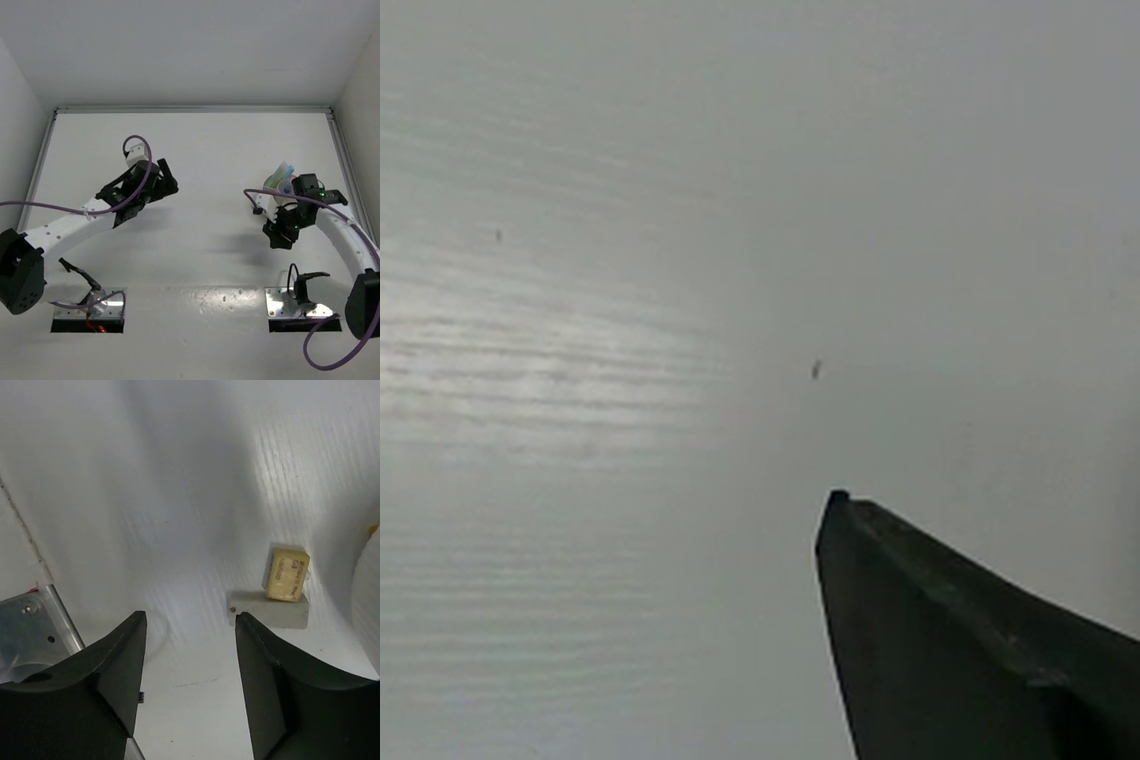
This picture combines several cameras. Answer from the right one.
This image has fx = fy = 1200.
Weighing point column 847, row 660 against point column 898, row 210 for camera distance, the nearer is point column 847, row 660.
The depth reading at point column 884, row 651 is 12.8 centimetres.
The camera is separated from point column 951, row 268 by 36.7 centimetres.
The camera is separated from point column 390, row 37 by 26.9 centimetres.
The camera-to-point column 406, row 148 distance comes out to 27.2 centimetres.
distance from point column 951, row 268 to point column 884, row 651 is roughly 25.1 centimetres
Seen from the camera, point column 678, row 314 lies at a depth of 31.5 centimetres.
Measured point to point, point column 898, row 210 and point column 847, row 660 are 22.9 centimetres apart.
